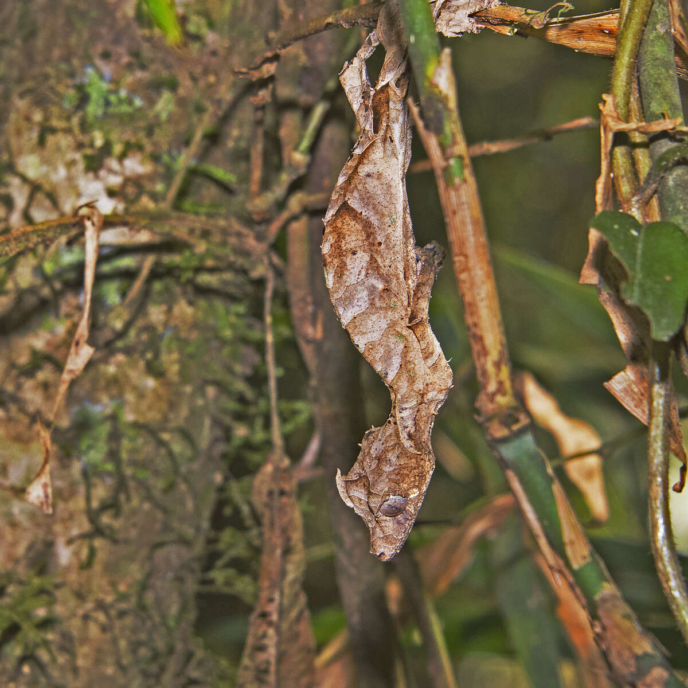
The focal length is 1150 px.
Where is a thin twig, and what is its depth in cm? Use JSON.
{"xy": [3, 253], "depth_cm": 16.9}
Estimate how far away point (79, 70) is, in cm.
21.5
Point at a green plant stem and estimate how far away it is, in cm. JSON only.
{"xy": [662, 504], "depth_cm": 13.0}
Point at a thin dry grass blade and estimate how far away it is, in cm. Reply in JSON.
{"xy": [69, 371], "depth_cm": 16.7}
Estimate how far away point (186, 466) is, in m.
0.213
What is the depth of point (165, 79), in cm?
21.6
